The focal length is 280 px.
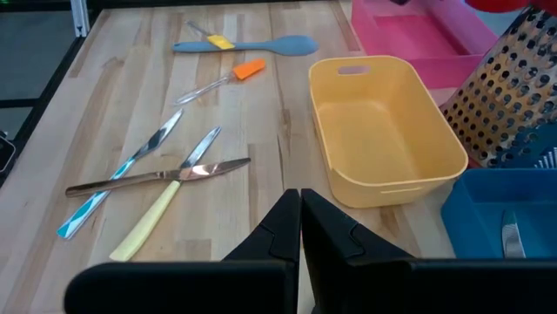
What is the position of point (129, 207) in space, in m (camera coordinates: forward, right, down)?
(0.342, -0.179, 0.064)

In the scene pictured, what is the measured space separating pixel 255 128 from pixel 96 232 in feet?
0.782

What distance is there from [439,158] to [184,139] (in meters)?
0.333

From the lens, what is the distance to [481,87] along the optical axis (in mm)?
336

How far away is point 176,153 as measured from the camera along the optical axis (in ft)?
1.285

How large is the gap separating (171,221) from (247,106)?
207 mm

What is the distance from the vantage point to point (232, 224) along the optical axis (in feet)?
1.083

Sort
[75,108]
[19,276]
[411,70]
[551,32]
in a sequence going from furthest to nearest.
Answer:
[75,108], [411,70], [19,276], [551,32]

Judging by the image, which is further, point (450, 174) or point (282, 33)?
point (282, 33)

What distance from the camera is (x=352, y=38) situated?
22.00 inches

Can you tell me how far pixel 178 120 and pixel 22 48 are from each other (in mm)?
410

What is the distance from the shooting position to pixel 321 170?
37.7 centimetres

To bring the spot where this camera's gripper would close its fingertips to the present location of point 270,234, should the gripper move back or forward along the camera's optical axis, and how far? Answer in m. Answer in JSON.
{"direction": "back", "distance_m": 0.040}

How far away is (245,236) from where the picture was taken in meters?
0.322

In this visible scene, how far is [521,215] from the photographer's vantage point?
0.335 meters

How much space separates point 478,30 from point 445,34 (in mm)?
84

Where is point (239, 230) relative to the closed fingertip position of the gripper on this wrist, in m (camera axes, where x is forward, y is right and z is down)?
(0.217, -0.052, 0.069)

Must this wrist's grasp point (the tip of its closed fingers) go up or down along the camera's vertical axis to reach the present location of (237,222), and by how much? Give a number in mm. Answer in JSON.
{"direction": "down", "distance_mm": 61}

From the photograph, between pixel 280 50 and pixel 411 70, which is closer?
pixel 411 70

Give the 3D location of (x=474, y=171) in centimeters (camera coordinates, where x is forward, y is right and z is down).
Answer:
(29.2, 20.7, 1.7)

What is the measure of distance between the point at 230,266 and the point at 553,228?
44.3cm

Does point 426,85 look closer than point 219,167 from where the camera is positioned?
No

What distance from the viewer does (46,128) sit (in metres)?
0.416

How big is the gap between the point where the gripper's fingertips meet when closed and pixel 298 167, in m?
0.271

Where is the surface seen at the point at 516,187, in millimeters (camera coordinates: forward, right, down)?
(316, 272, 37)

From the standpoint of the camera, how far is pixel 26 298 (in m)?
0.282

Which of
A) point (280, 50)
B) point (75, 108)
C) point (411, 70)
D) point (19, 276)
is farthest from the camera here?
point (280, 50)
